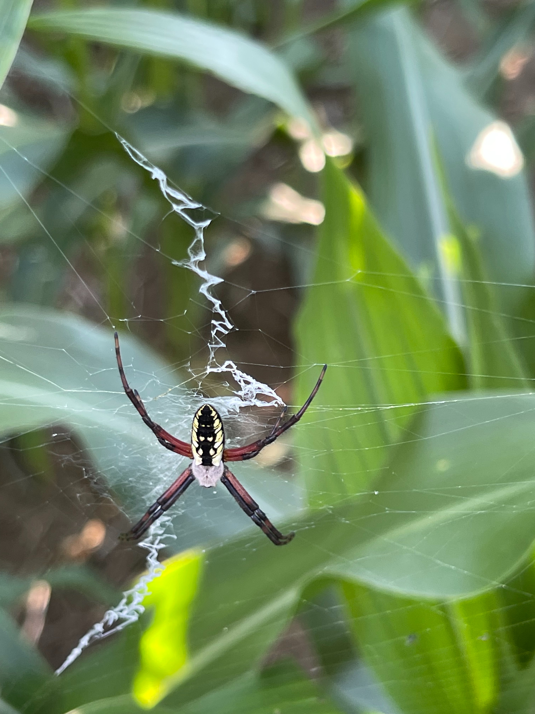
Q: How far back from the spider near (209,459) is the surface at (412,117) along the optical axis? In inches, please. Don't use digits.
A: Two inches.
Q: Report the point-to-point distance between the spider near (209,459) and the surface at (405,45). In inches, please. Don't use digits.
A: Six inches.
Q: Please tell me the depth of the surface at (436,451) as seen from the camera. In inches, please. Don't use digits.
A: Five inches.
